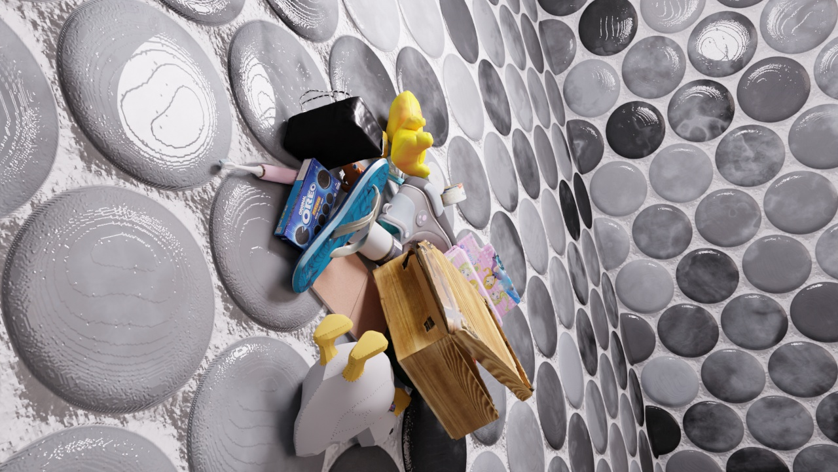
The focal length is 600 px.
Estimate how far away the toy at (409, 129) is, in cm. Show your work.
Opposite edges: (404, 90), (417, 176)
Real size across the view ≈ 19.1 cm
Apparent size = sqrt((417 - 404)^2 + (176 - 90)^2) = 87 px
Depth = focal length * real size / apparent size = 600 * 19.1 / 87 = 131.7 cm
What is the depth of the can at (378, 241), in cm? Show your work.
Opposite edges: (369, 231), (401, 253)
Real size across the view ≈ 7.6 cm
Apparent size = sqrt((401 - 369)^2 + (253 - 231)^2) = 39 px
Depth = focal length * real size / apparent size = 600 * 7.6 / 39 = 116.9 cm
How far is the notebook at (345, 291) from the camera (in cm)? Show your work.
Opposite edges: (327, 265), (386, 330)
Real size across the view ≈ 16.4 cm
Apparent size = sqrt((386 - 327)^2 + (330 - 265)^2) = 88 px
Depth = focal length * real size / apparent size = 600 * 16.4 / 88 = 111.8 cm
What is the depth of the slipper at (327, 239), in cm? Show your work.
Opposite edges: (389, 163), (293, 290)
Real size across the view ≈ 27.2 cm
Apparent size = sqrt((389 - 293)^2 + (290 - 163)^2) = 159 px
Depth = focal length * real size / apparent size = 600 * 27.2 / 159 = 102.6 cm
